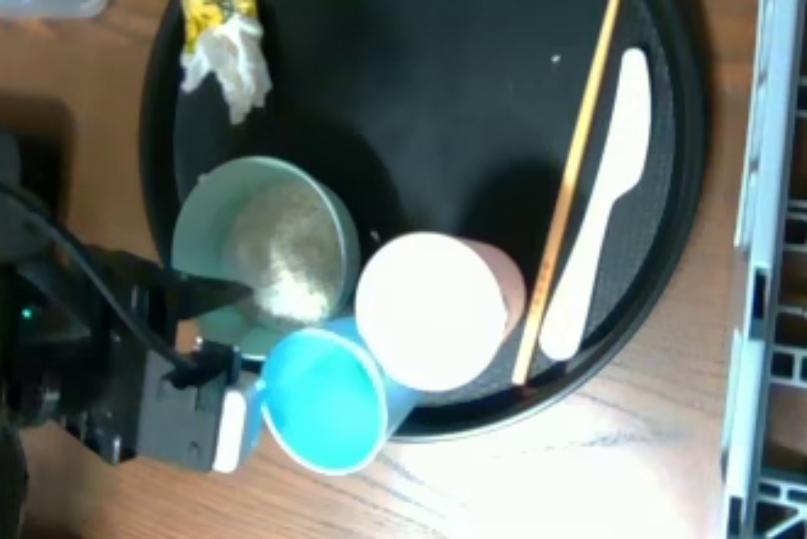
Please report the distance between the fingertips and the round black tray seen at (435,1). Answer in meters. Close to 0.409 meters.
